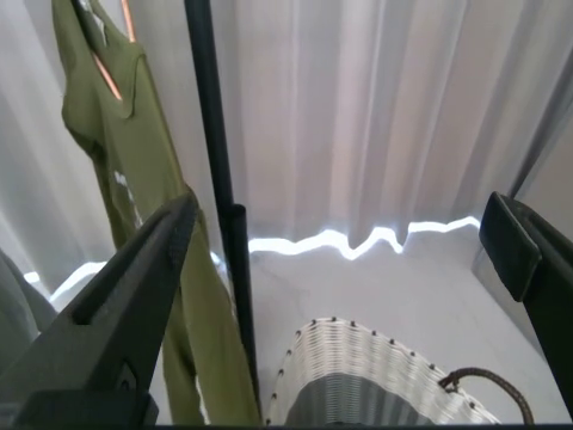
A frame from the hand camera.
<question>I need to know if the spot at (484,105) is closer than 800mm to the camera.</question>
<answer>No</answer>
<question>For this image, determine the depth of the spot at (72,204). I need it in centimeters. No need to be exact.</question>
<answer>Approx. 122cm</answer>
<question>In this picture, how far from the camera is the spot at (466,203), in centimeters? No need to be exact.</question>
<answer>Approx. 156cm</answer>
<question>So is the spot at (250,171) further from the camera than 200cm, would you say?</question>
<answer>No</answer>
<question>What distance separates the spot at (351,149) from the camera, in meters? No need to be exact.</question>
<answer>Approx. 1.25m</answer>
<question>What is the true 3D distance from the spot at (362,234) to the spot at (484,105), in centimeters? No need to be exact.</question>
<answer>Approx. 63cm</answer>
